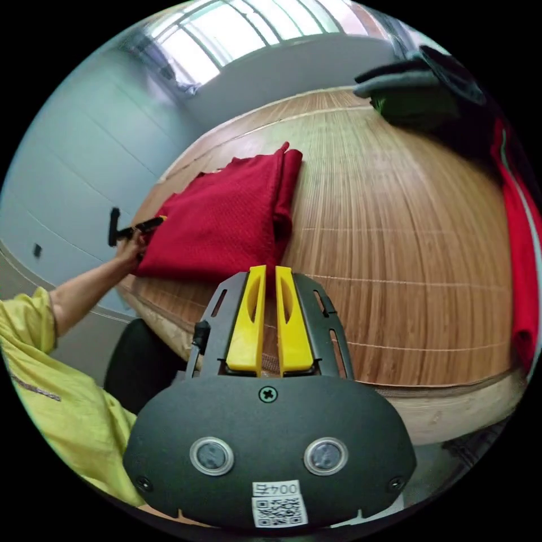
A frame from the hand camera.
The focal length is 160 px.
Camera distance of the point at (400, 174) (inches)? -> 7.9
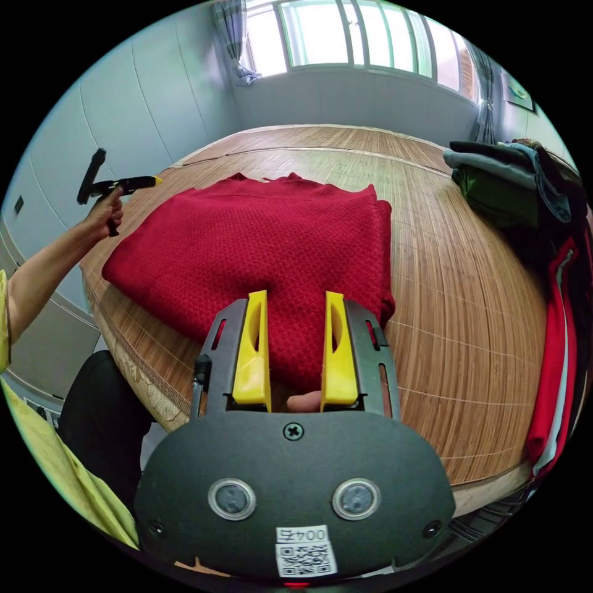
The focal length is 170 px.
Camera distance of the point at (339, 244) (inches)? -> 8.2
